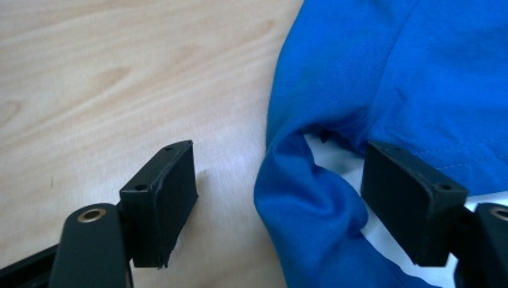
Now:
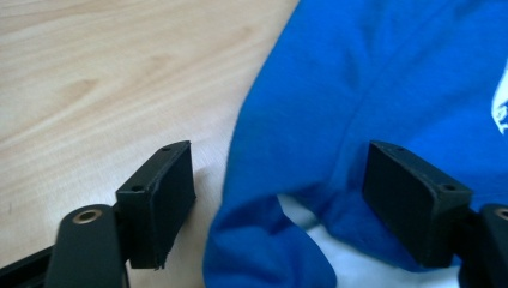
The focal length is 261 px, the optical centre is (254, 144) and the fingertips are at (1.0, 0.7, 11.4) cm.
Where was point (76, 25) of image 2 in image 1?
[108, 19]
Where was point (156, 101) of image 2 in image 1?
[185, 87]
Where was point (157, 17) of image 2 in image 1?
[185, 11]
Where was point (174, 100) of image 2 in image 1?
[202, 86]
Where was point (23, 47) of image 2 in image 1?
[60, 38]
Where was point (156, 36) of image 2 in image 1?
[184, 28]
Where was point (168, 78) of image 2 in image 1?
[196, 66]
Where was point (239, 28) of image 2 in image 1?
[262, 21]
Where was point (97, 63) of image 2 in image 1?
[129, 52]
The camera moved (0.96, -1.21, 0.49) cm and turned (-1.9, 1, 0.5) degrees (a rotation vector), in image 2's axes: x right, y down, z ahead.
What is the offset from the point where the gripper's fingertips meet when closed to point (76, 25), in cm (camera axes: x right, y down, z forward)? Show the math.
Same point in image 1: (108, 19)
Lens distortion: small
Without the rotation = (108, 19) rotated by (1.9, -1, -0.5) degrees = (98, 8)
Parallax in x = 98 − 76 = 22 px
Pixels from centre = 98 − 254 = -156 px
Depth = (focal length × move right − pixels from centre × move ahead) ÷ parallax = (261 × 0.96 − (-156) × 0.49) ÷ 22 = (250.56 − (-76.44)) ÷ 22 = 327 ÷ 22 = 14.9 cm
Right of the camera = (x − centre x) × depth ÷ focal length = (76 − 254) × 14.9 ÷ 261 = -10.2 cm
Down from the camera = (y − centre y) × depth ÷ focal length = (25 − 144) × 14.9 ÷ 261 = -6.8 cm
From the fingertips = (right, down, depth) − fingertips = (-10.2, -6.8, 14.9) − (1.0, 0.7, 11.4) = (-11.2, -7.5, 3.5) cm
If I closed now, would that point be between the fingertips? no
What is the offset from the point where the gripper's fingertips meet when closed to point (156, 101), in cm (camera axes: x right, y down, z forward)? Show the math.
Same point in image 1: (185, 87)
Lens distortion: small
Without the rotation = (185, 87) rotated by (1.9, -1, -0.5) degrees = (179, 78)
Parallax in x = 179 − 156 = 23 px
Pixels from centre = 179 − 254 = -75 px
Depth = (focal length × move right − pixels from centre × move ahead) ÷ parallax = (261 × 0.96 − (-75) × 0.49) ÷ 23 = (250.56 − (-36.75)) ÷ 23 = 287.31 ÷ 23 = 12.5 cm
Right of the camera = (x − centre x) × depth ÷ focal length = (156 − 254) × 12.5 ÷ 261 = -4.7 cm
Down from the camera = (y − centre y) × depth ÷ focal length = (101 − 144) × 12.5 ÷ 261 = -2.1 cm
From the fingertips = (right, down, depth) − fingertips = (-4.7, -2.1, 12.5) − (1.0, 0.7, 11.4) = (-5.7, -2.8, 1.1) cm
If I closed now, would that point be between the fingertips? no
